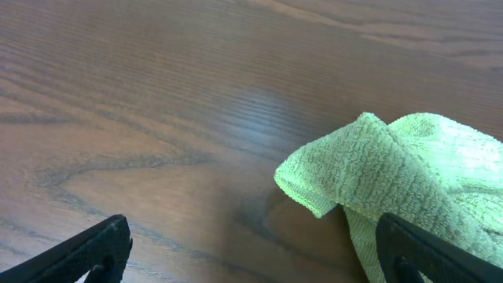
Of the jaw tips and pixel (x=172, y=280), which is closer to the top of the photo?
the jaw tips
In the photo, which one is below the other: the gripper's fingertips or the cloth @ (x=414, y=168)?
the gripper's fingertips
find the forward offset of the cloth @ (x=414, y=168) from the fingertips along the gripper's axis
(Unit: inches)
1.4
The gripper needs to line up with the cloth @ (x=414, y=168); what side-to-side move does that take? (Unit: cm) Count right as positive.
8.0
